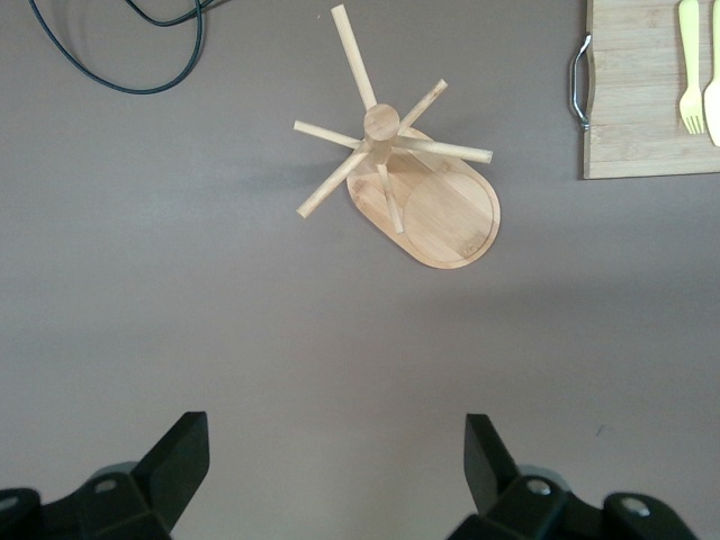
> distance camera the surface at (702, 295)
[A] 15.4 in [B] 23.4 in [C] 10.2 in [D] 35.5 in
B
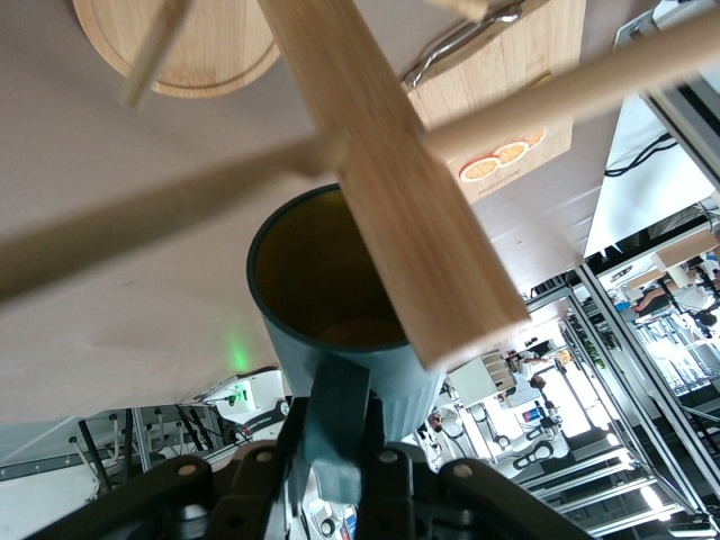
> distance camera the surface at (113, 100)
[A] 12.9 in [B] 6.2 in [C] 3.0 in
A
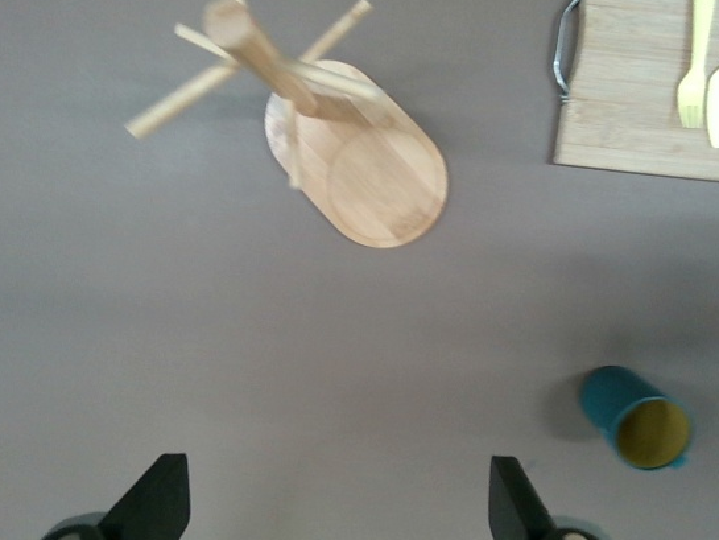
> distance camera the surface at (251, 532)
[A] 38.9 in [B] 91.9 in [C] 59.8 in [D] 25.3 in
D
